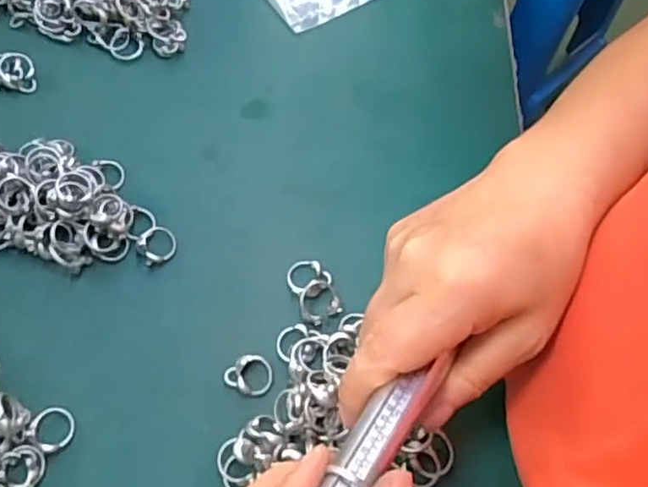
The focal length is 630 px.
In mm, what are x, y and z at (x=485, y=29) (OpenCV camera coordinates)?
(114, -155, 455)

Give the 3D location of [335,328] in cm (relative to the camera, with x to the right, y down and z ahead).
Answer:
(0.5, 4.5, 35.0)

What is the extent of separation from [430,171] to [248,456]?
0.206 meters

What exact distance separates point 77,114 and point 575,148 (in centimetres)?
29.4

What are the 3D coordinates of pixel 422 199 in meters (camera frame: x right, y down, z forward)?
(0.059, -0.029, 0.397)

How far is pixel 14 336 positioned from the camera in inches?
12.87

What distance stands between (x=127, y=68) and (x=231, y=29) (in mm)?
81

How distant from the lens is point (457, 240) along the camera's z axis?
25.7 cm

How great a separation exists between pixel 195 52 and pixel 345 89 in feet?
0.356

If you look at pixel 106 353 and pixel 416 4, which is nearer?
pixel 106 353

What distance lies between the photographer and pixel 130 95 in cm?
40.7

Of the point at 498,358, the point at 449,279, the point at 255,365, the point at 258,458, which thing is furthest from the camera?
the point at 255,365

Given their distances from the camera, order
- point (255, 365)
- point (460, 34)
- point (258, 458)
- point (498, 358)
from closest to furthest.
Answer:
point (498, 358) → point (258, 458) → point (255, 365) → point (460, 34)

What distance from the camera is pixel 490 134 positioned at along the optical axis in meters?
0.421

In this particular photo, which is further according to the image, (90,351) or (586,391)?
(90,351)

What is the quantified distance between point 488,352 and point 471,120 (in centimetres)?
20.5

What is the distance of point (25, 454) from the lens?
299mm

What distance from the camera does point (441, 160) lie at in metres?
0.411

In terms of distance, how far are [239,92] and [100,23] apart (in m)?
0.111

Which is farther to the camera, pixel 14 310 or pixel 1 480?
pixel 14 310

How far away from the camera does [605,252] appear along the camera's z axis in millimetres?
268

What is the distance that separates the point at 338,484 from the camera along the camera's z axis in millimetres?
227

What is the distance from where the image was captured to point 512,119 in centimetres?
42.7
